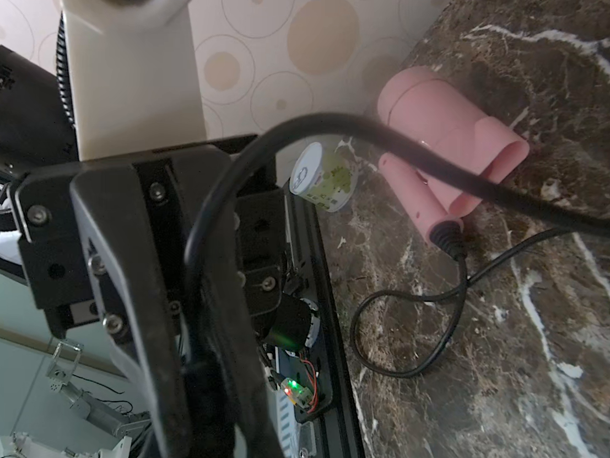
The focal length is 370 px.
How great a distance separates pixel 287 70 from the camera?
585mm

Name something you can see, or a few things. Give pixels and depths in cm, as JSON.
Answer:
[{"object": "pink blow dryer", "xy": [419, 102], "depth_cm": 37.9}]

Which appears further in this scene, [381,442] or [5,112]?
[381,442]

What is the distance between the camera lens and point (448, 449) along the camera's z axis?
310 mm

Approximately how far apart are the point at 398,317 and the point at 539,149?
0.566 ft

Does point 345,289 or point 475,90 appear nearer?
point 475,90

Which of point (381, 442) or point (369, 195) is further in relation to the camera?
point (369, 195)

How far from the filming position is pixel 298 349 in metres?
0.47

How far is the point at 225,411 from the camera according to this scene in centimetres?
7.6

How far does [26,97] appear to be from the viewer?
155mm

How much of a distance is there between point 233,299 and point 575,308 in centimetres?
26.9

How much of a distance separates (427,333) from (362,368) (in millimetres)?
81

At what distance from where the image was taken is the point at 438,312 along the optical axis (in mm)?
359

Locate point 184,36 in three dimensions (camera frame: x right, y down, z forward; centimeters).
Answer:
(-4.0, -5.9, 11.6)

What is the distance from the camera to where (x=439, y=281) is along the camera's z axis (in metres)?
0.37

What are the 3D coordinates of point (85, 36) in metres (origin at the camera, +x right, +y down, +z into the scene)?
(-0.067, -0.055, 0.100)

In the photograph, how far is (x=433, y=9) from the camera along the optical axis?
1.867ft
